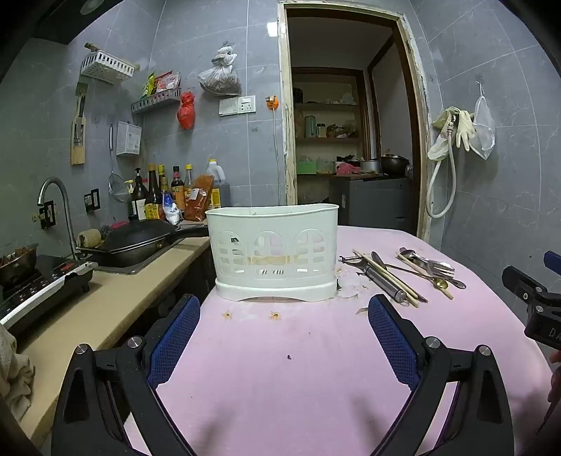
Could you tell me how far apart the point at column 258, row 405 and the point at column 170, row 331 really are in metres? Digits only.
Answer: 0.120
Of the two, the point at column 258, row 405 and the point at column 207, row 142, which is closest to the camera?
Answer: point at column 258, row 405
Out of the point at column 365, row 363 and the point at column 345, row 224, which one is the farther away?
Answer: point at column 345, row 224
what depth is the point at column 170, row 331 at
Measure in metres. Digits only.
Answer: 0.075
